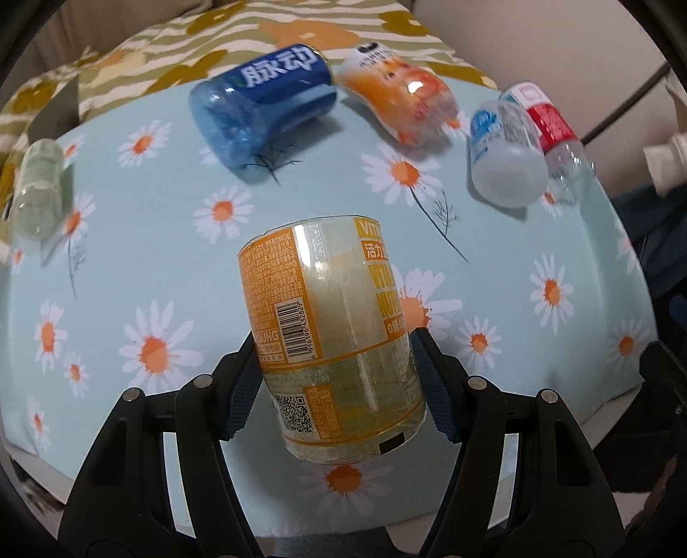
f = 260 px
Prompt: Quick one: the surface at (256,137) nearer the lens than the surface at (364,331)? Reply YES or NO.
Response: NO

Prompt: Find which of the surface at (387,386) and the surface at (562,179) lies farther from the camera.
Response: Of the surface at (387,386) and the surface at (562,179), the one farther from the camera is the surface at (562,179).

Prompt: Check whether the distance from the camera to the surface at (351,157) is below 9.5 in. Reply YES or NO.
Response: YES

